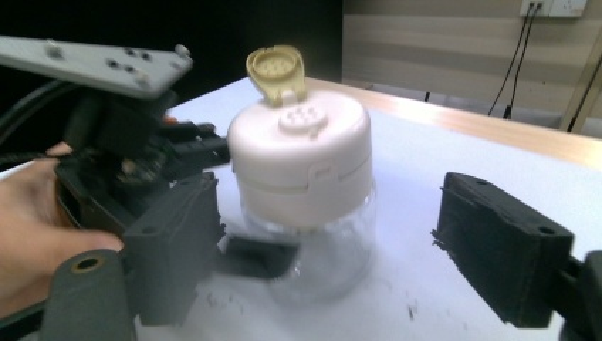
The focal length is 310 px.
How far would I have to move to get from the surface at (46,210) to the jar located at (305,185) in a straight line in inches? About 5.3 inches.
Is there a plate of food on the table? No, there isn't.
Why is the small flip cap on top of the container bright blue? The flip cap isn't blue; it is a yellowish-olive color.
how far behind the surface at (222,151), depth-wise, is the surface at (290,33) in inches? About 33.9 inches.
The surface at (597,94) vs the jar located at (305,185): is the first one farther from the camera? Yes.
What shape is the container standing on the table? Roughly cylindrical
